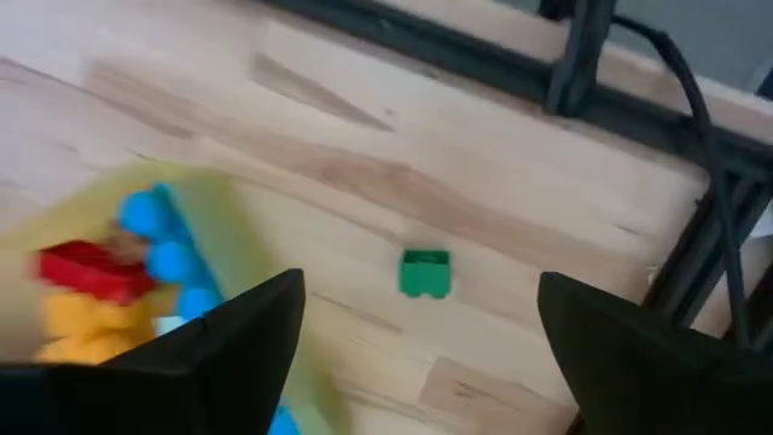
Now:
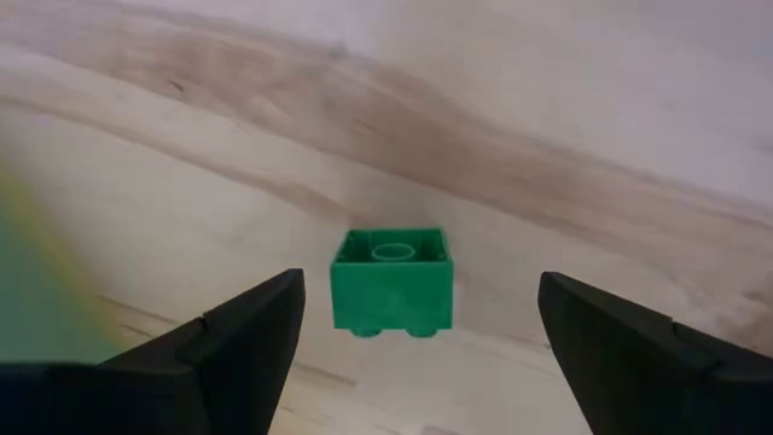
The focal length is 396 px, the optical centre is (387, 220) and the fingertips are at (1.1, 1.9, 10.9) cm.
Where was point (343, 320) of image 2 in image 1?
[403, 287]
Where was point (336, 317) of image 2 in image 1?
[399, 286]
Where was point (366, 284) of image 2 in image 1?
[412, 272]
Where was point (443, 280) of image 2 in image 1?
[446, 272]
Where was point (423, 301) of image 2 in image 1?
[437, 281]
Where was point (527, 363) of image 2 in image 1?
[495, 322]
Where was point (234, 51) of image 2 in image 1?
[356, 165]
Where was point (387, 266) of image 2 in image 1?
[421, 265]
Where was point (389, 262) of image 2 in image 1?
[423, 263]
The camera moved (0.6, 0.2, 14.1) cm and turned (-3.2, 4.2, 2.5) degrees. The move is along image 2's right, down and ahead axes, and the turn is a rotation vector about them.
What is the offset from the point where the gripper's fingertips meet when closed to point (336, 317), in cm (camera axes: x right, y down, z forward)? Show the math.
Same point in image 1: (399, 286)
Lens distortion: small
Corrected for the turn = (399, 286) rotated by (3.2, -4.2, -2.5) degrees = (372, 264)
Parallax in y = 264 - 317 = -53 px
Pixels from centre = 264 - 220 = 44 px
Depth = (focal length * move down - pixels from centre * move ahead) / parallax = (396 * 0.2 - 44 * 14.1) / (-53) = (79.2 - 620.4) / (-53) = -541.2 / (-53) = 10.2 cm
Right of the camera = (x - centre x) * depth / focal length = (336 - 387) * 10.2 / 396 = -1.3 cm
Down from the camera = (y - centre y) * depth / focal length = (317 - 220) * 10.2 / 396 = 2.5 cm
From the fingertips = (right, down, depth) - fingertips = (-1.3, 2.5, 10.2) - (1.1, 1.9, 10.9) = (-2.4, 0.6, -0.7) cm
Between the fingers? maybe
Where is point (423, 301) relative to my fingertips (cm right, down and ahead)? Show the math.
Same point in image 1: (437, 281)
Lens distortion: small
Corrected for the turn = (437, 281) rotated by (3.2, -4.2, -2.5) degrees = (410, 257)
Parallax in y = 257 - 301 = -44 px
Pixels from centre = 257 - 220 = 37 px
Depth = (focal length * move down - pixels from centre * move ahead) / parallax = (396 * 0.2 - 37 * 14.1) / (-44) = (79.2 - 521.7) / (-44) = -442.5 / (-44) = 10.1 cm
Right of the camera = (x - centre x) * depth / focal length = (423 - 387) * 10.1 / 396 = 0.9 cm
Down from the camera = (y - centre y) * depth / focal length = (301 - 220) * 10.1 / 396 = 2.1 cm
From the fingertips = (right, down, depth) - fingertips = (0.9, 2.1, 10.1) - (1.1, 1.9, 10.9) = (-0.2, 0.2, -0.8) cm
Between the fingers? yes
